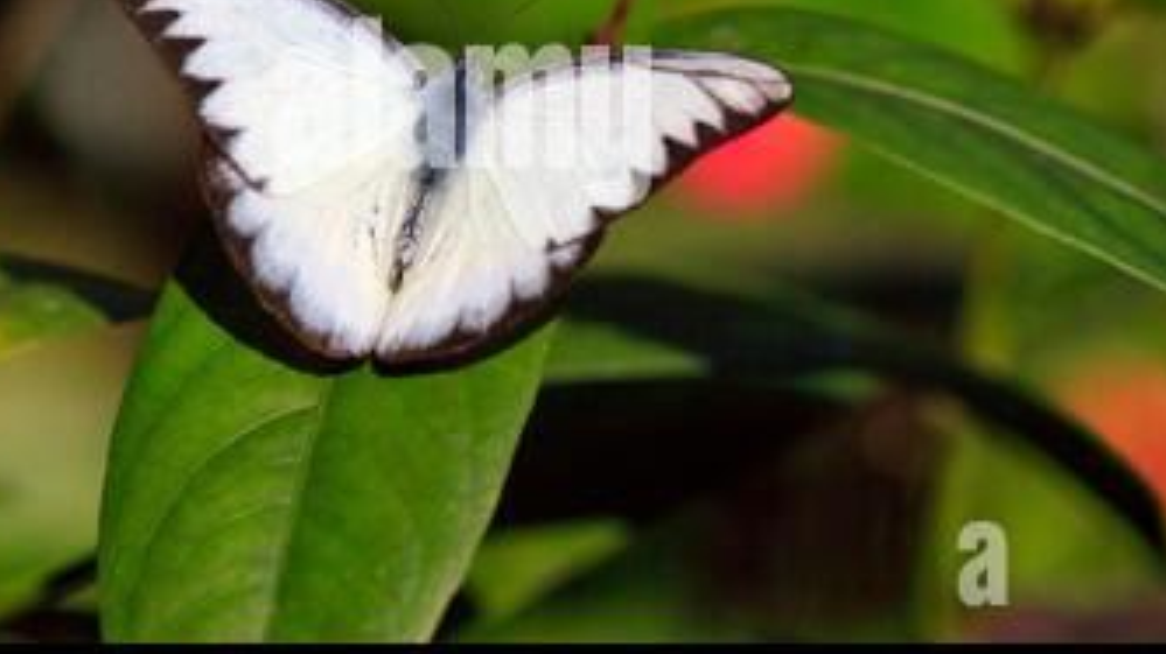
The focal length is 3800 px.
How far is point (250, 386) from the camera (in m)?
0.316
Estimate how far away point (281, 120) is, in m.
0.339
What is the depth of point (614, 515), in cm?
40.5
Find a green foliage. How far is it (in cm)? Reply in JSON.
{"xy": [295, 491], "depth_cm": 30.6}
